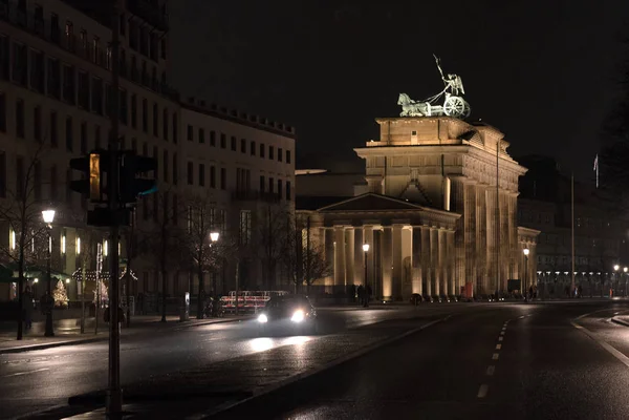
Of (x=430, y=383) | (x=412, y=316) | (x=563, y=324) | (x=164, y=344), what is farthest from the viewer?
(x=412, y=316)

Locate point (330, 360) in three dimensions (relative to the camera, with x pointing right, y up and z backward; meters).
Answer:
(0.39, -3.57, -31.38)

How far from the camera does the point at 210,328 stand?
194ft

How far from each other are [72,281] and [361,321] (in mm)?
22900

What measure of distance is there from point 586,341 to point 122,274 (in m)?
42.0

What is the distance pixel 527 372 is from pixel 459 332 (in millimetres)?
21710

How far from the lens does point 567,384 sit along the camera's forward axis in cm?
2397

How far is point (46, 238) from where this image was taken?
6612 cm

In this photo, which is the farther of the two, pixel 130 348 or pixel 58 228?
pixel 58 228

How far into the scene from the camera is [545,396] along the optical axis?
21.5m

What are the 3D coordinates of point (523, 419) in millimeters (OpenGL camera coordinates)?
(2831, -2831, -17875)

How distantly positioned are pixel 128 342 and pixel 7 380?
17.5 m

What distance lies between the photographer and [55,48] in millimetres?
79125

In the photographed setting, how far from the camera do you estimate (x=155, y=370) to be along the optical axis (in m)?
29.8

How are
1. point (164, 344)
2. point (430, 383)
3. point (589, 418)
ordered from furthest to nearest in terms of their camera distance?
point (164, 344) → point (430, 383) → point (589, 418)

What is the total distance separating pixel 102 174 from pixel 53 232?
195ft

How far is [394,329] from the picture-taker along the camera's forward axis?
52.7 meters

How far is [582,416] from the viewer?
60.1 ft

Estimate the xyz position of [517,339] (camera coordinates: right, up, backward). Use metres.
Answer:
(6.52, -4.16, -42.44)

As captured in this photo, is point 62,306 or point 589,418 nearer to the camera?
point 589,418

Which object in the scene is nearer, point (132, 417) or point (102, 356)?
point (132, 417)

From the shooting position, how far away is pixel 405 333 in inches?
1877

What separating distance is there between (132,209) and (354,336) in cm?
2815
